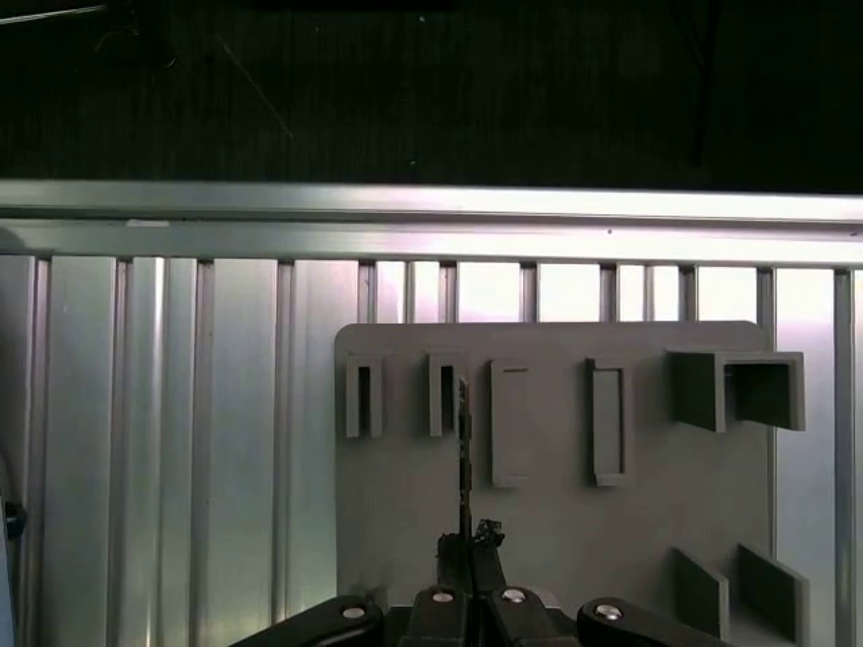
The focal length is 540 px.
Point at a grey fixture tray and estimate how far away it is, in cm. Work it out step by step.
Location: (622, 434)
Opposite edges: (337, 483), (770, 483)
Span in pixels = 770 − 337 = 433 px
True span ≈ 21.0 cm
Depth = focal length × true span / span in pixels = 540 × 21.0 / 433 = 26.2 cm
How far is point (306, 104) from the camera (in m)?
1.069
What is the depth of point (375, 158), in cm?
106.7
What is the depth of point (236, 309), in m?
0.257
